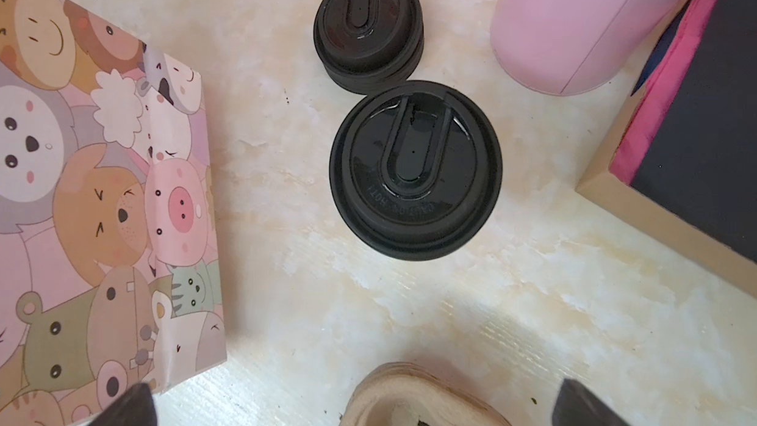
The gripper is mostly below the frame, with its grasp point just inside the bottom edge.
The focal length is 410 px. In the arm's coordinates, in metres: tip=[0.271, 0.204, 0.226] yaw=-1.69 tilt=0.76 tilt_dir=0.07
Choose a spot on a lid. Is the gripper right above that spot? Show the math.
Lid: pixel (414, 150)
Where the gripper would land: (402, 328)
Offset right in the picture ≈ 0.016 m
Offset up in the picture ≈ 0.086 m
Picture right, in the arm's axes = (cos(yaw), sin(yaw)) = (cos(-1.69), sin(-1.69)) = (-0.119, -0.993)
Picture up, in the arm's axes = (-sin(yaw), cos(yaw)) = (0.993, -0.119)
Move = offset right × picture right + offset up × picture up = 0.016 × (-0.119, -0.993) + 0.086 × (0.993, -0.119) = (0.083, -0.026) m
New position = tip + move = (0.271, 0.204) + (0.083, -0.026) = (0.354, 0.178) m
Distance to move = √(0.083² + (-0.026)²) = 0.087 m
Lined up (within 0.02 m)? 0.087 ≥ 0.02, so no
